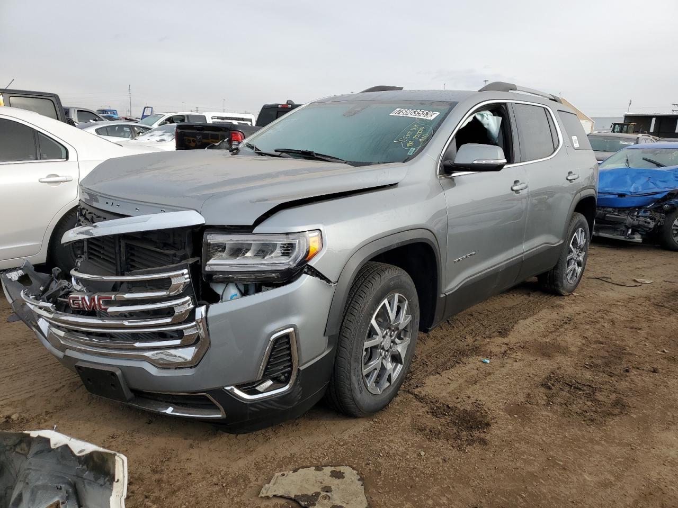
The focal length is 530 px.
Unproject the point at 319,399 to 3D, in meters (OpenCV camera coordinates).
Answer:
(-0.10, 0.73, 2.63)

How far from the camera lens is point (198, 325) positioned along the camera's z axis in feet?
7.11

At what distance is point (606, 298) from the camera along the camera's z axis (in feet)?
17.5

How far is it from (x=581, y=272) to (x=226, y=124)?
6198 millimetres

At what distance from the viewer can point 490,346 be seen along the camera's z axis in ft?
13.2

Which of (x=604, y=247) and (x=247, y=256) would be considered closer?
(x=247, y=256)

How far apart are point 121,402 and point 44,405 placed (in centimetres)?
85

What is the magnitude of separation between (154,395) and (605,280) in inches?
212

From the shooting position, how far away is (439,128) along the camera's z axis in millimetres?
3316

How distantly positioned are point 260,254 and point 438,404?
1540 millimetres

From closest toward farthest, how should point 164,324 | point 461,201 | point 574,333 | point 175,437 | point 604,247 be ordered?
point 164,324 → point 175,437 → point 461,201 → point 574,333 → point 604,247

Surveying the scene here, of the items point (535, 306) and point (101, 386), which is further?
point (535, 306)

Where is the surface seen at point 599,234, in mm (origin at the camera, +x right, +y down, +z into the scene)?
(3958, -294, 8008)

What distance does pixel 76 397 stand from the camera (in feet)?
9.99

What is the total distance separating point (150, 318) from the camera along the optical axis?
7.38 ft

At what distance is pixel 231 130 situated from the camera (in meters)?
8.46

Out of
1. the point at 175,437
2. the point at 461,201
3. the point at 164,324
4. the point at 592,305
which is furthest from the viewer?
the point at 592,305

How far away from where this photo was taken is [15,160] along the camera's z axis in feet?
14.7

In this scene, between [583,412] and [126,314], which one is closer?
[126,314]

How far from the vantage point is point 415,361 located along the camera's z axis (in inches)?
146

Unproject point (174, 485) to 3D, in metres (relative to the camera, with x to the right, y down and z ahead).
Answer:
(-0.74, 1.04, 2.35)

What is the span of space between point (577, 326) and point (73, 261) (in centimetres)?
389

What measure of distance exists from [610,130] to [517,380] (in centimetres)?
2987
